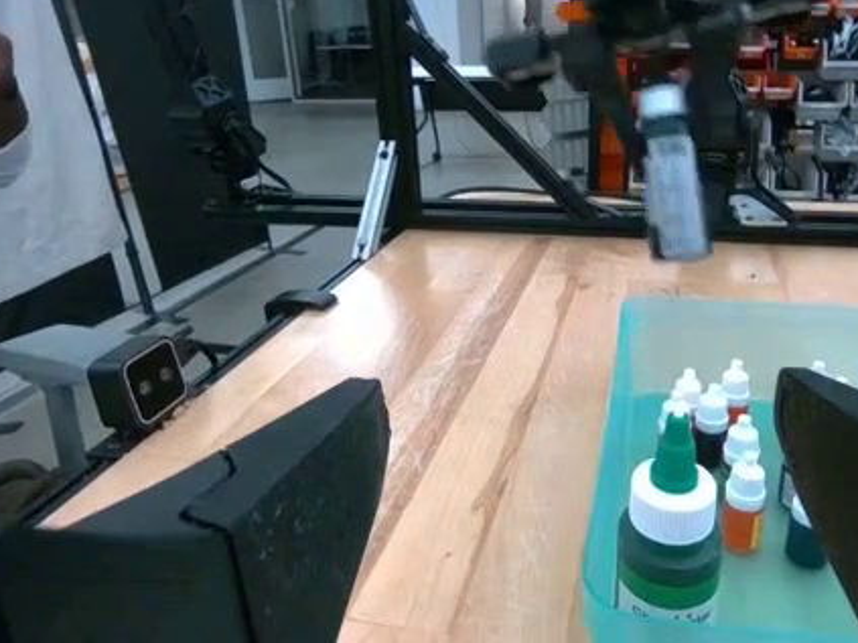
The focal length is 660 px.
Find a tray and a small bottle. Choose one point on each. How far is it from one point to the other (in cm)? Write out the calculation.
Tray: at (783, 603), depth ≈ 27.9 cm
Small bottle: at (747, 483), depth ≈ 29.1 cm
Difference in the image plane ≈ 4.9 cm
Depth difference = 29.1 − 27.9 = 1.2 cm
Distance = √(difference in the image plane² + depth difference²) = √(4.9² + 1.2²) = 5.0 cm
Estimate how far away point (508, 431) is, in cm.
40.5
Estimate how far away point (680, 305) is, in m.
0.402
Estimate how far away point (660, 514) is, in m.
0.209
